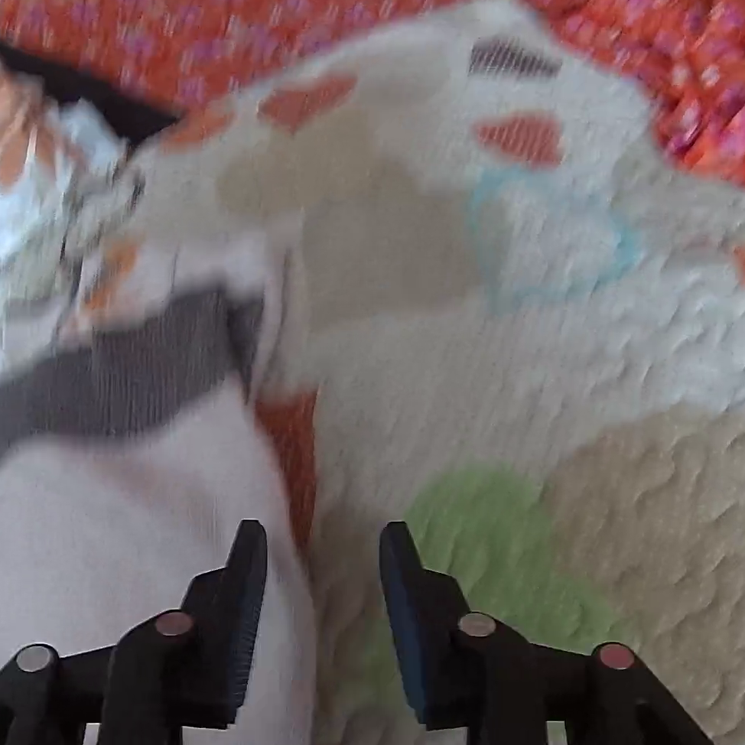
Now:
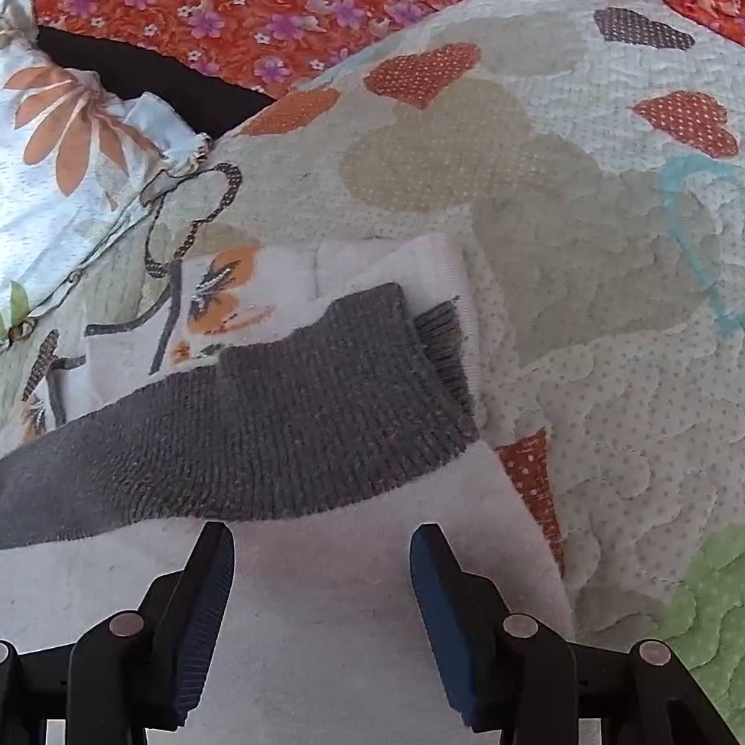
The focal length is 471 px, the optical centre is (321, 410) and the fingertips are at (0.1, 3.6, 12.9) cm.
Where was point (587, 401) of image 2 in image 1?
[356, 363]
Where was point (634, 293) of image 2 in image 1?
[420, 278]
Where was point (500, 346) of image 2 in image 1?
[297, 320]
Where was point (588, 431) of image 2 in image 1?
[352, 387]
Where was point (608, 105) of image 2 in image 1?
[450, 126]
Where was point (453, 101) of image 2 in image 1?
[320, 124]
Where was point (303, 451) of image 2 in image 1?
[133, 395]
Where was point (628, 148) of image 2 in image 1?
[453, 160]
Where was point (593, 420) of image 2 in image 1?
[357, 378]
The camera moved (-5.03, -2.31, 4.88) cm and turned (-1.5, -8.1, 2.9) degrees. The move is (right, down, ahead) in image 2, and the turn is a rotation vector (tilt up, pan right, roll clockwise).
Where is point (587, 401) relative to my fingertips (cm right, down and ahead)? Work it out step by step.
Same point in image 1: (356, 363)
Lens distortion: too large to triangulate
Depth ≈ 14.3 cm
Right of the camera ≈ 9.1 cm
Down from the camera ≈ -0.3 cm
From the fingertips = (right, down, depth) - fingertips = (9.1, -0.3, 14.3) - (0.1, 3.6, 12.9) = (9.0, -3.9, 1.4) cm
If I closed now, would that point be between the fingertips? no
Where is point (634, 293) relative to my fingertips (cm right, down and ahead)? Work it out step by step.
Same point in image 1: (420, 278)
Lens distortion: too large to triangulate
Depth ≈ 14.7 cm
Right of the camera ≈ 12.0 cm
Down from the camera ≈ -4.5 cm
From the fingertips = (right, down, depth) - fingertips = (12.0, -4.5, 14.7) - (0.1, 3.6, 12.9) = (11.9, -8.1, 1.8) cm
If I closed now, would that point be between the fingertips? no
